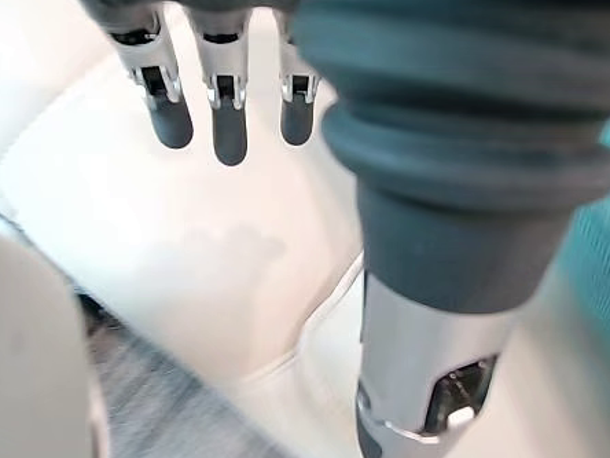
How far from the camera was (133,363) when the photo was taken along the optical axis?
0.560m

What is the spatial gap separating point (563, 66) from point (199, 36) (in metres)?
0.106

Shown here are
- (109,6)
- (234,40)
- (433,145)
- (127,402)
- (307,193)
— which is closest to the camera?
(433,145)

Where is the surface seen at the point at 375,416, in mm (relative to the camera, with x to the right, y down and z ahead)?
(14, 36, 81)

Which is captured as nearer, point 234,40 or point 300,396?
point 234,40

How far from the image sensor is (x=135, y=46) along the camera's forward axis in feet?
0.386

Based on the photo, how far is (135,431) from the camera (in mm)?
550

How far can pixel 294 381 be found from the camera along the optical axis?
0.241 metres

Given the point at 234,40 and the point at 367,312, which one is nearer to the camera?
the point at 367,312

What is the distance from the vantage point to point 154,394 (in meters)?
0.567

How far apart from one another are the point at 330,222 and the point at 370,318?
0.172m

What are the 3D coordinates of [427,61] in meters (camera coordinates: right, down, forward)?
(0.014, -0.020, 0.050)

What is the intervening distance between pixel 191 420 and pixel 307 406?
1.352 feet

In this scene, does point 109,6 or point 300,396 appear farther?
point 300,396

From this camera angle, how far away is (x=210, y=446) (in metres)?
0.591

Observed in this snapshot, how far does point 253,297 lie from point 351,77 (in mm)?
187

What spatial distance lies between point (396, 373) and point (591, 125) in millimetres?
46

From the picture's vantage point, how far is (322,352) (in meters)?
0.237

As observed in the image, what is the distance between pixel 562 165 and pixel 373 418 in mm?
58

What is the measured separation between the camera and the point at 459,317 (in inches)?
2.31

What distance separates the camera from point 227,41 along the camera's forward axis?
0.127m

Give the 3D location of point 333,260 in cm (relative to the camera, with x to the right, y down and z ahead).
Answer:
(1.6, 1.8, 24.0)

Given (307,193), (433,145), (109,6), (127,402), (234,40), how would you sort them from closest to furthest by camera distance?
(433,145) → (109,6) → (234,40) → (307,193) → (127,402)
